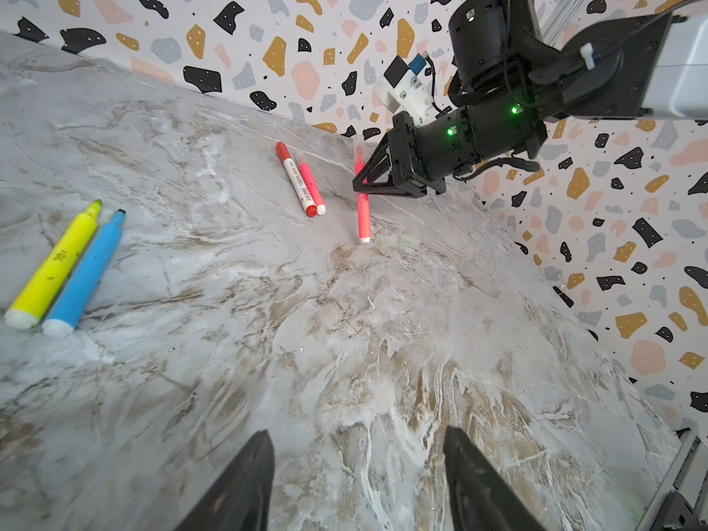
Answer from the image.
Operator: Are the camera and pixel column 394, row 417 more than 100 millimeters apart?
Robot: yes
Operator: Which object lies further away from the lens, pixel column 367, row 371 or pixel column 443, row 200? Answer in a sentence.
Robot: Comparing pixel column 367, row 371 with pixel column 443, row 200, the object at greater depth is pixel column 443, row 200.
Operator: Pixel column 32, row 316 closer than pixel column 567, row 294?
Robot: yes
Operator: Please estimate how far pixel column 443, row 200 lies from pixel column 32, row 316. Reply in plain English.
Robot: Straight-line distance, pixel column 443, row 200 to pixel column 32, row 316: 633 millimeters.
Operator: In the actual world, pixel column 567, row 294 is how far from pixel column 146, row 408? Answer in a sentence.
Robot: Measured point to point, pixel column 567, row 294 and pixel column 146, row 408 are 778 millimeters apart.
Operator: I'd like the distance from the camera to pixel column 146, row 408. Answer in a sentence.
Robot: From the viewpoint of this photo, pixel column 146, row 408 is 200 millimeters away.
